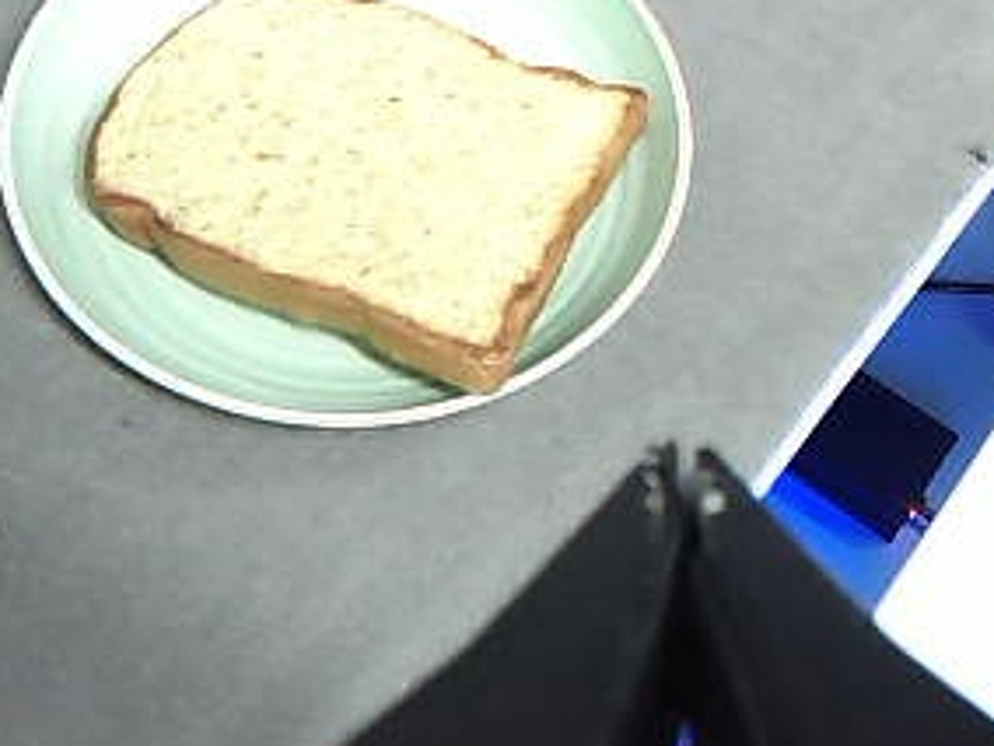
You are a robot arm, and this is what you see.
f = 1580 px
Question: Assuming the brown crust stays put, should the bread be carried down or up in the picture to reach it?
Answer: Down.

Question: Holding the camera still, in which sideways direction must the bread be moved to be centred in the image?
Answer: Right.

Question: Assess: is the bread too wide for a finger spread of 80 millimeters?
Answer: Yes.

